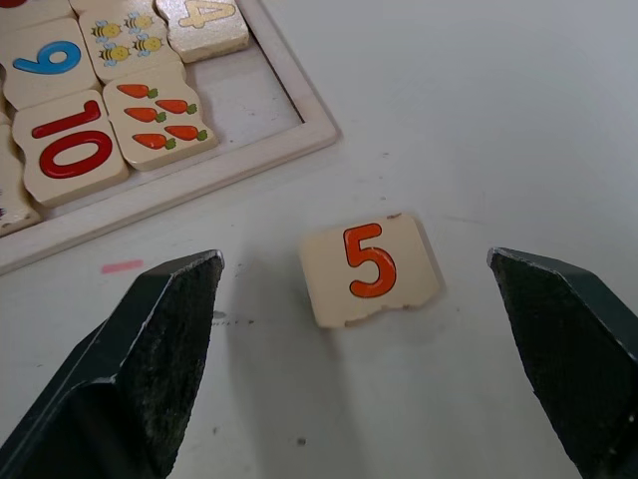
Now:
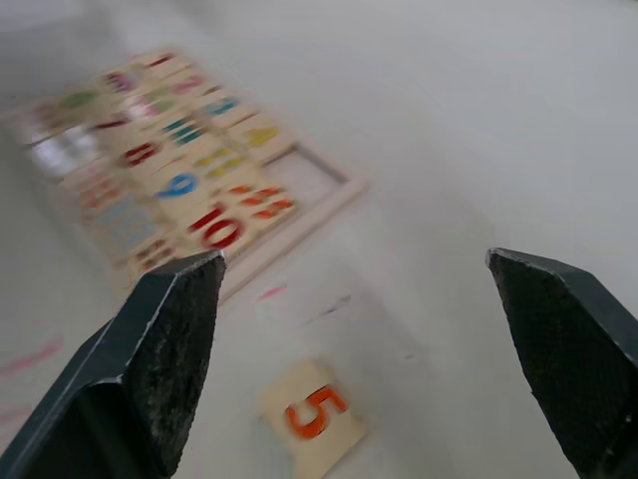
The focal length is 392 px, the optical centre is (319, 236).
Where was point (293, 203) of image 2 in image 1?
[205, 134]
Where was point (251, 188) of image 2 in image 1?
[153, 92]
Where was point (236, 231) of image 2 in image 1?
[99, 155]
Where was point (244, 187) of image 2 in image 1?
[144, 88]
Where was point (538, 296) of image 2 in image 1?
on the gripper
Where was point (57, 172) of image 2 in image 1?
out of view
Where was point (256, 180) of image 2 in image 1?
[167, 81]
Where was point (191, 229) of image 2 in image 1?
[36, 132]
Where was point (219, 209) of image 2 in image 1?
[91, 113]
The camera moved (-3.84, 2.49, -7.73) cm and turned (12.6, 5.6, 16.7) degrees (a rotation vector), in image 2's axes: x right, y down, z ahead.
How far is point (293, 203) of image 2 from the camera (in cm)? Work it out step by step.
Match in image 1: (205, 134)
Lens distortion: small
Without the rotation = (205, 134) rotated by (-12.6, -5.6, -16.7) degrees = (153, 262)
Disparity in x = 153 - 293 = -140 px
Pixels from centre = 153 - 319 = -166 px
Depth = (focal length * move right - pixels from centre * move ahead) / disparity = (392 * (-3.84) - (-166) * (-7.73)) / (-140) = (-1505.28 - 1283.18) / (-140) = -2788.46 / (-140) = 19.9 cm
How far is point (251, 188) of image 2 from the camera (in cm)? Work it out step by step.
Match in image 1: (153, 92)
Lens distortion: small
Without the rotation = (153, 92) rotated by (-12.6, -5.6, -16.7) degrees = (91, 237)
Disparity in x = 91 - 251 = -160 px
Pixels from centre = 91 - 319 = -228 px
Depth = (focal length * move right - pixels from centre * move ahead) / disparity = (392 * (-3.84) - (-228) * (-7.73)) / (-160) = (-1505.28 - 1762.44) / (-160) = -3267.72 / (-160) = 20.4 cm
